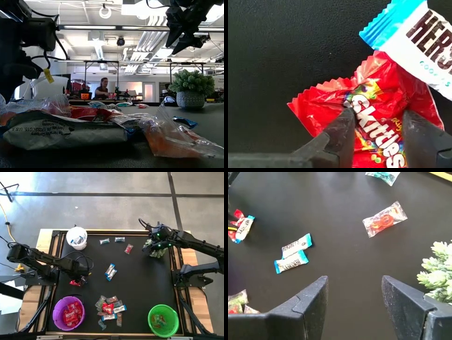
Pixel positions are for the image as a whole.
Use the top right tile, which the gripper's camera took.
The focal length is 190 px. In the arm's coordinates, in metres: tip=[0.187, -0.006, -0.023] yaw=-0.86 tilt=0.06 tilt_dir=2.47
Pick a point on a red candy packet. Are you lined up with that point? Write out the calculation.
Red candy packet: pixel (371, 118)
Spot straight below the gripper: (378, 118)
Error right in the picture ~ -0.004 m
Error up in the picture ~ 0.002 m
Picture right, in the arm's axes = (cos(yaw), sin(yaw)) = (cos(-0.86), sin(-0.86)) = (0.652, -0.758)
Picture up, in the arm's axes = (-sin(yaw), cos(yaw)) = (0.758, 0.652)
Move = error right * picture right + error up * picture up = -0.004 * (0.652, -0.758) + 0.002 * (0.758, 0.652) = (-0.001, 0.004) m
New position = tip + move = (0.187, -0.006) + (-0.001, 0.004) = (0.186, -0.002) m
Length of the move = sqrt((-0.001)**2 + 0.004**2) = 0.004 m
Lined up (within 0.02 m)? 0.004 < 0.02, so yes
